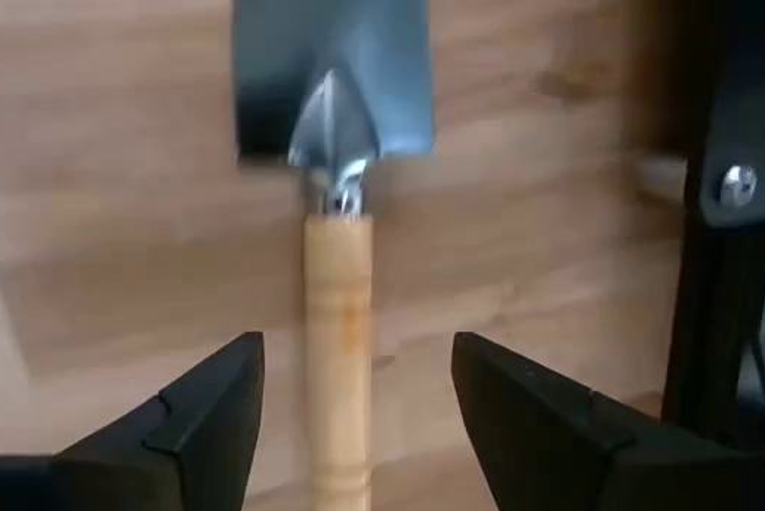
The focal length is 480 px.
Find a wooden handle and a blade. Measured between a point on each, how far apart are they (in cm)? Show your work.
Wooden handle: at (336, 236), depth: about 12.1 cm
Blade: at (333, 145), depth: about 11.7 cm
Difference across the image: about 2.2 cm
Depth difference = 12.1 - 11.7 = 0.4 cm
Total distance = sqrt(difference across the image^2 + depth difference^2) = sqrt(2.2^2 + 0.4^2) = 2.2 cm
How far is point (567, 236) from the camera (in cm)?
14.7
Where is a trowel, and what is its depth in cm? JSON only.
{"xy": [330, 54], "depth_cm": 11.3}
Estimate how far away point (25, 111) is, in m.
0.109
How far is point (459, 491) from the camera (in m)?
0.171
